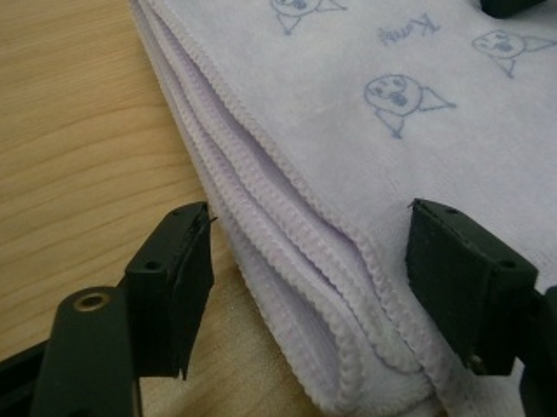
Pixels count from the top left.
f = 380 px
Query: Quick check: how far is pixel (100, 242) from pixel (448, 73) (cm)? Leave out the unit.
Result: 12.2
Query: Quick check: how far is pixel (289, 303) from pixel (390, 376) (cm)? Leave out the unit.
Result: 2.5
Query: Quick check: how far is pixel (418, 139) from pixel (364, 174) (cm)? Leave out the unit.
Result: 2.0
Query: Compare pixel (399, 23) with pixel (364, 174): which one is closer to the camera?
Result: pixel (364, 174)
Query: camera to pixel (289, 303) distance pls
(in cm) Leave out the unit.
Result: 8.3
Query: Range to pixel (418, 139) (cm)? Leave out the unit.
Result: 10.1
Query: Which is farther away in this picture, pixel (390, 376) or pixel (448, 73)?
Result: pixel (448, 73)
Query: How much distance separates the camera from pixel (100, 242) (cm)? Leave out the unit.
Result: 12.0
